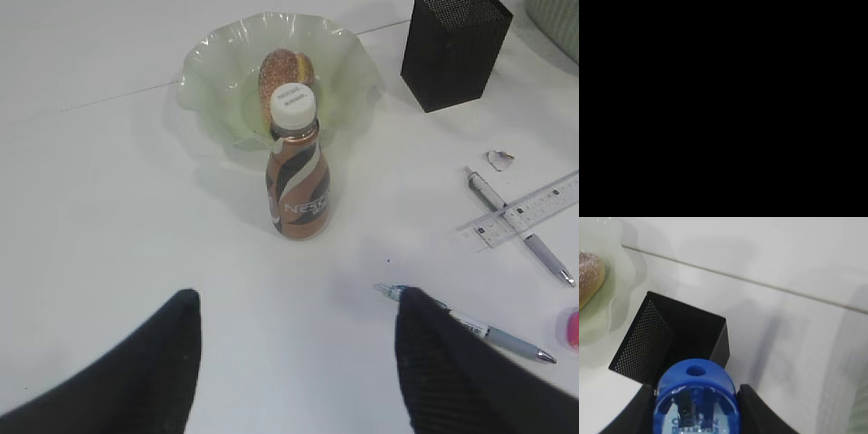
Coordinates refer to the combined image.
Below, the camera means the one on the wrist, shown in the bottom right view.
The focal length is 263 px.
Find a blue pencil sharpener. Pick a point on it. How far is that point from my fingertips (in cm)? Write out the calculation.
Where the fingertips would meet: at (694, 391), depth ≈ 12.1 cm
Blue pencil sharpener: at (695, 409), depth ≈ 9.6 cm
Ahead = object depth − fingertip depth = 9.6 − 12.1 = -2.5 cm
Right of the fingertips ≈ 0.1 cm
Down from the fingertips ≈ 0.1 cm
Total distance = √(ahead² + right² + down²) = √((-2.5)² + 0.1² + 0.1²) = 2.5 cm
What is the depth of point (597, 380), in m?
0.319
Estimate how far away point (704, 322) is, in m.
0.225
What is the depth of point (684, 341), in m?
0.306
